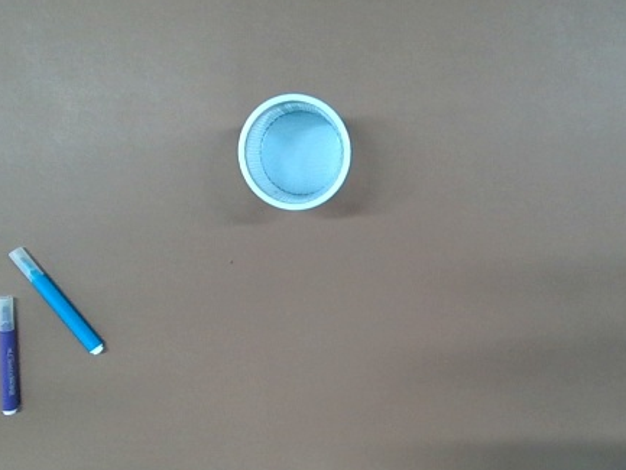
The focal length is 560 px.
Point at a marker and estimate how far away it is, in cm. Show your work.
Location: (46, 288)
Edge pixels: (14, 250), (100, 352)
Apparent span = √((100 − 14)² + (352 − 250)²) = 133 px
Physical span ≈ 13.5 cm
Distance from the camera = focal length × physical span / apparent span = 560 × 13.5 / 133 = 56.8 cm
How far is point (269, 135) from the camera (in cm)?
52.9
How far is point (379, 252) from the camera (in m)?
0.56
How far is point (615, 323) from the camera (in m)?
0.58
